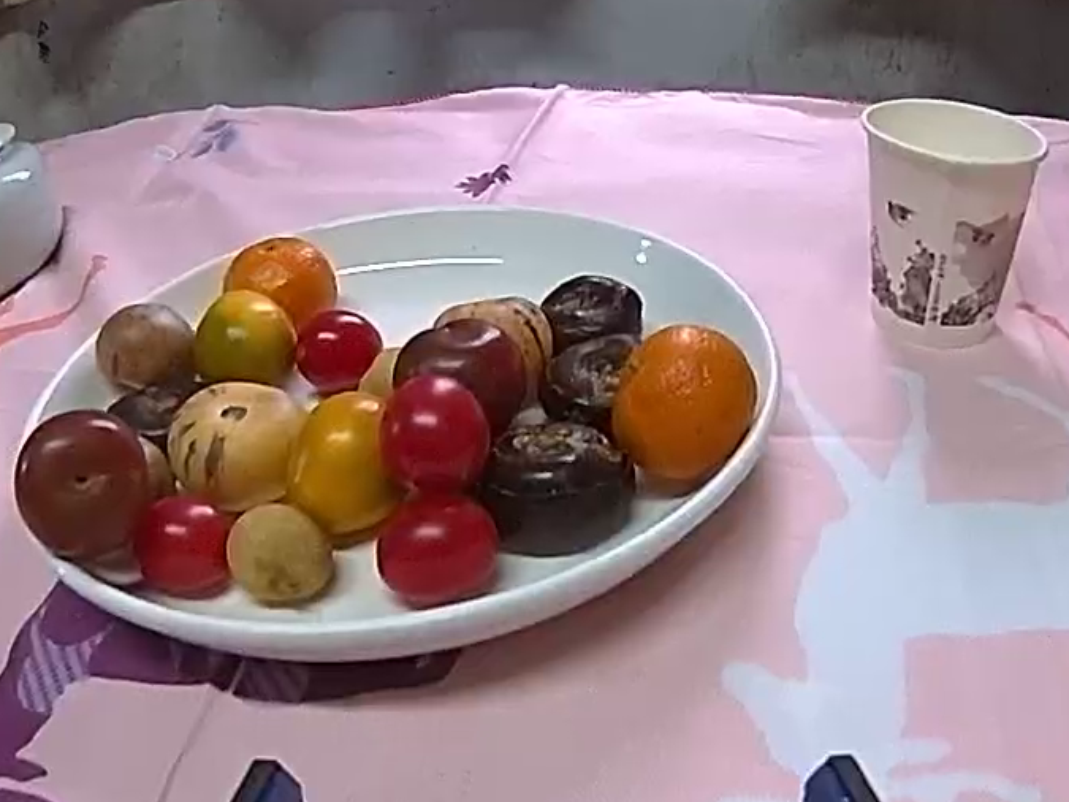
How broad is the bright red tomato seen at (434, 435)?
That'd be about 29 mm.
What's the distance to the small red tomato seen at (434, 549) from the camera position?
Its depth is about 250 mm.
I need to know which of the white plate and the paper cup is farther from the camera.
I'd go with the white plate.
